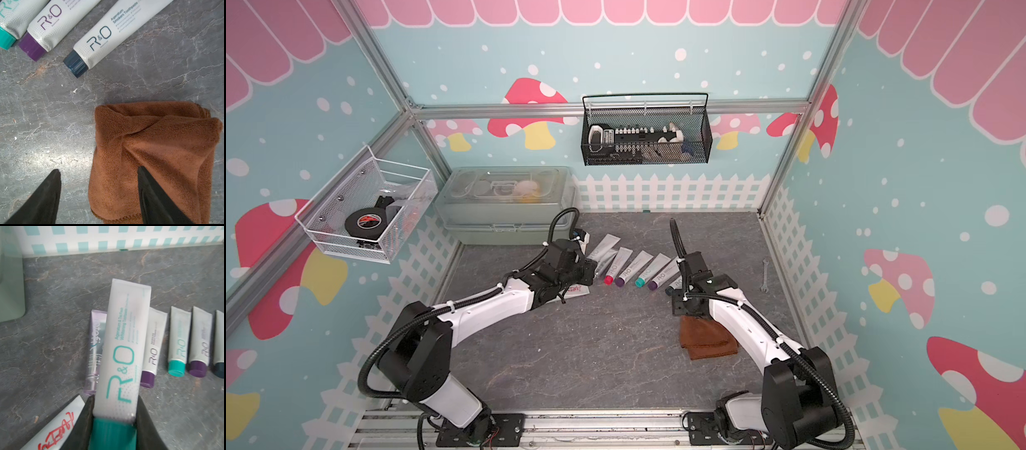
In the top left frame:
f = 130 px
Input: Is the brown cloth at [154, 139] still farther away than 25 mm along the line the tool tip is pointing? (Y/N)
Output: Y
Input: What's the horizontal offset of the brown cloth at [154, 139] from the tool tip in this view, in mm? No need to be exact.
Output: 66 right
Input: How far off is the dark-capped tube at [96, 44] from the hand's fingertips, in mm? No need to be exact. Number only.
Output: 128
